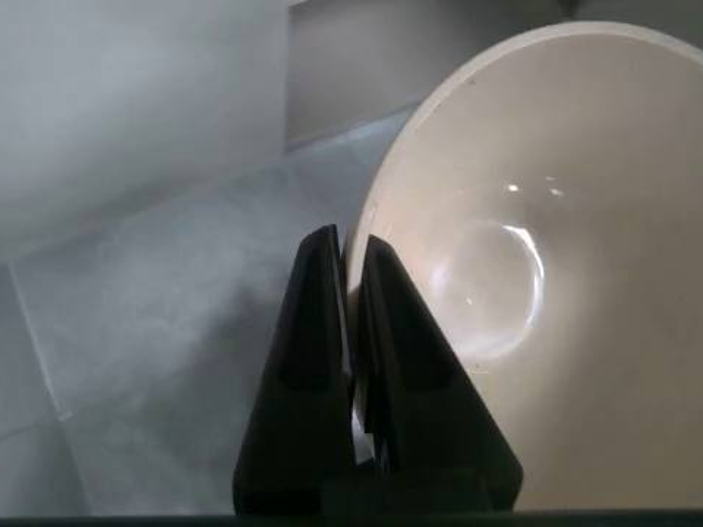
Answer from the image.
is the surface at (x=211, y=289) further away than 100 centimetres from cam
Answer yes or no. No.
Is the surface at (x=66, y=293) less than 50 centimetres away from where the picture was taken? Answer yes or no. No.
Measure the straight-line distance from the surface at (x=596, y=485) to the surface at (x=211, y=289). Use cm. 63.7
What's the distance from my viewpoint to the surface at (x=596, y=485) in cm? 15.9
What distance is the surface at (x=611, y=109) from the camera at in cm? 15.0
